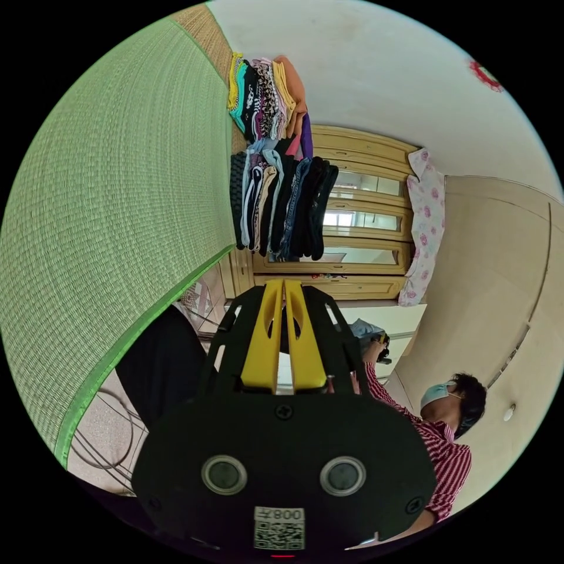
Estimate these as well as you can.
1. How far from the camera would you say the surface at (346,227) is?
1.377 m.
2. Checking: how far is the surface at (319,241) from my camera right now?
0.634 m.
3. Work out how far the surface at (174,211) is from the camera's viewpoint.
0.258 m.
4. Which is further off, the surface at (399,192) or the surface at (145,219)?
The surface at (399,192).
